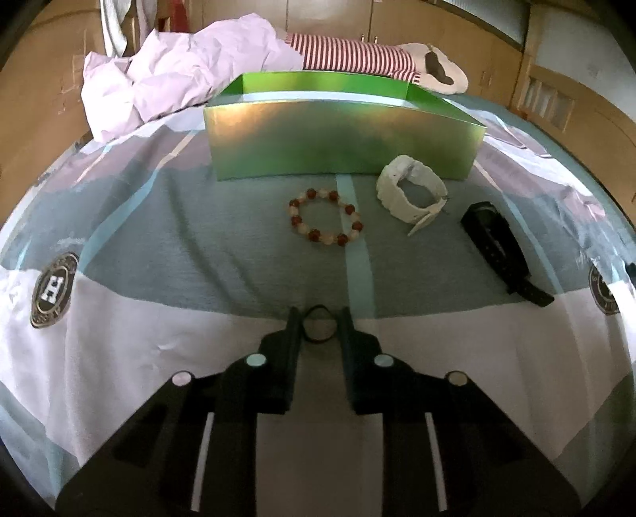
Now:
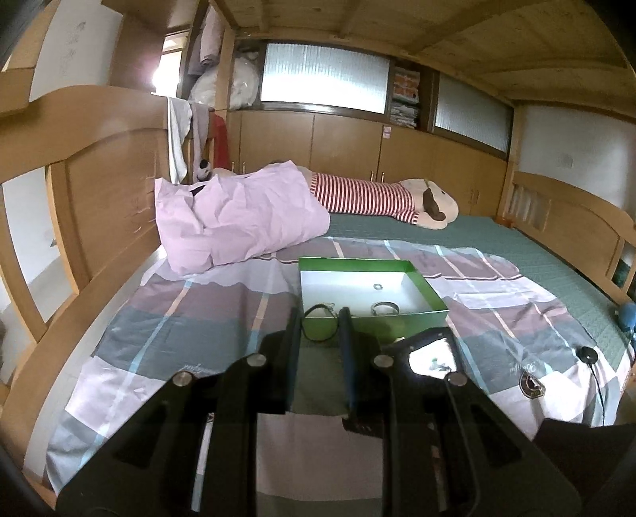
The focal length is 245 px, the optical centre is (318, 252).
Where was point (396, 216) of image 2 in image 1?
[392, 75]
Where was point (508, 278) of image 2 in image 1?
[538, 155]
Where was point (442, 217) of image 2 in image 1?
[450, 81]
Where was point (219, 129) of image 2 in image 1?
[175, 8]
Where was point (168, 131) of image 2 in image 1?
[101, 9]
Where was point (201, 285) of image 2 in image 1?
[120, 144]
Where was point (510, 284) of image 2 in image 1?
[542, 160]
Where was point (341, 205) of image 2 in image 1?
[322, 60]
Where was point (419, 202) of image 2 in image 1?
[421, 63]
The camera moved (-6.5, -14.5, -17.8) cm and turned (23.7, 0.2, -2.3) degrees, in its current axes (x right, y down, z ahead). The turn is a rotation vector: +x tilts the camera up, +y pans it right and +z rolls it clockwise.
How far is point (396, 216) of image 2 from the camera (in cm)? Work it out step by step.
Same point in image 1: (392, 75)
Lens distortion: too large to triangulate
Estimated depth: about 111.5 cm
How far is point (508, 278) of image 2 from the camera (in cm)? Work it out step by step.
Same point in image 1: (538, 155)
Lens distortion: too large to triangulate
Estimated depth: about 66.8 cm
